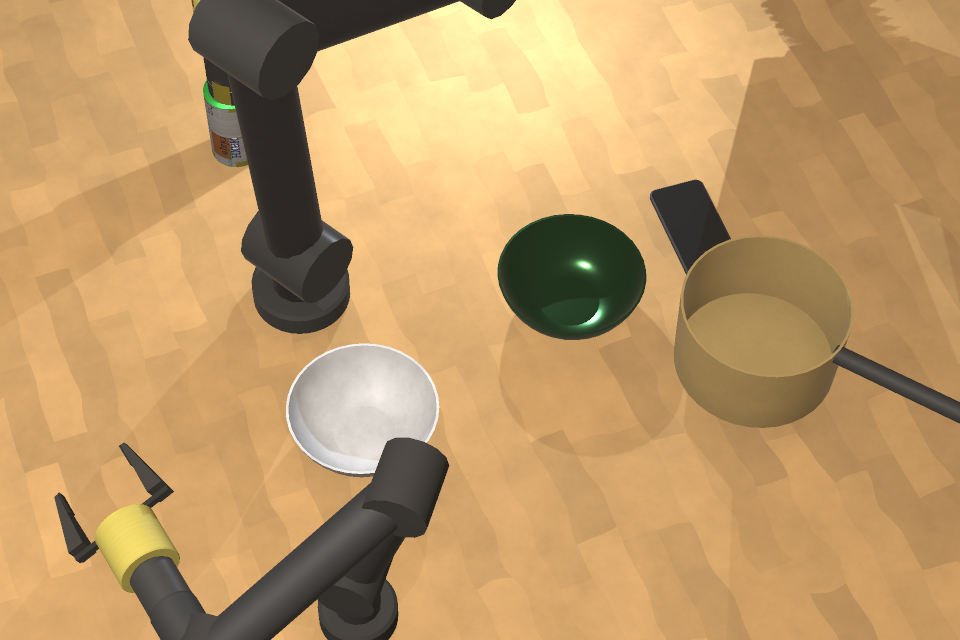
The segment joining the point at (780, 325) and the phone @ (689, 220) has a length of 19 centimetres.
The bowl @ (359, 406) sits 231 centimetres from the camera.
The real-world distance between the point at (702, 385) and the bowl @ (359, 406) is approximately 40 centimetres.
Looking through the camera, the phone @ (689, 220) is about 247 centimetres away.
As the crow flies, the point at (571, 298) to the pot @ (773, 332) is 25 centimetres.
Seen from the camera, the pot @ (773, 332) lies at a depth of 238 centimetres.
The distance between the lens and the point at (780, 325) is 239 centimetres.
Looking at the point at (377, 527) and the point at (290, 408), the one further back is the point at (290, 408).
